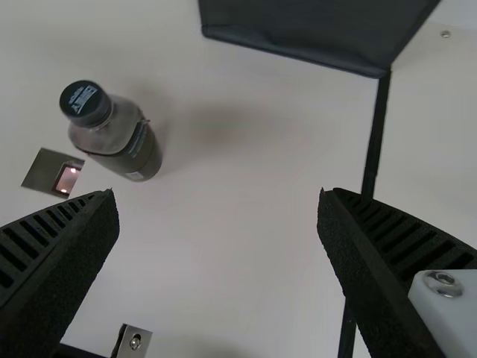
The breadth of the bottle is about seventy-one millimetres.
